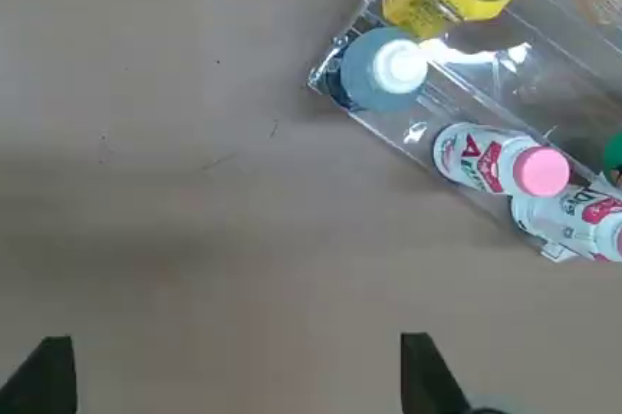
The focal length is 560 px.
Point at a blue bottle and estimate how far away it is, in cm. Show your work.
Location: (378, 75)
Edges: (377, 29), (377, 109)
Apparent size = 109 − 29 = 80 px
Physical size ≈ 6.4 cm
Distance = focal length × physical size ÷ apparent size = 560 × 6.4 ÷ 80 = 44.8 cm
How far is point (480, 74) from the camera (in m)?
0.549
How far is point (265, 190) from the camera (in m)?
0.636
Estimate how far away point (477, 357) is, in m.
0.656
